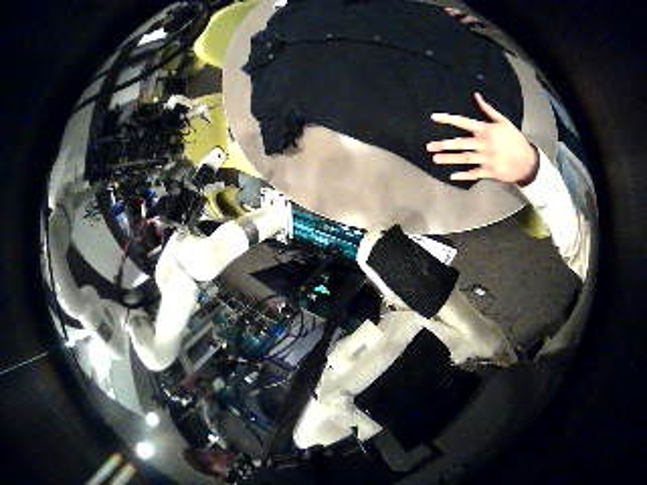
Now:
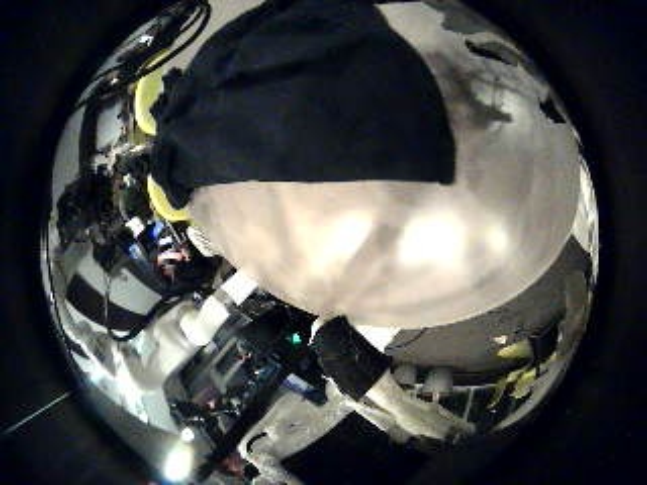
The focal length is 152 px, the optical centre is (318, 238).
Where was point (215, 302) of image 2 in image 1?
[235, 226]
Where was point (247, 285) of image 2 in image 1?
[275, 221]
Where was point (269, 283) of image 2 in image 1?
[328, 196]
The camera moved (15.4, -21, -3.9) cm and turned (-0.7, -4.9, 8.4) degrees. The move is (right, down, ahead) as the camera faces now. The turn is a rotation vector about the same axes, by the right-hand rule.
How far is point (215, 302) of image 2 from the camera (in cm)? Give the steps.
In image 1: (235, 226)
Lens distortion: too large to triangulate
Depth by eye ≈ 41.5 cm
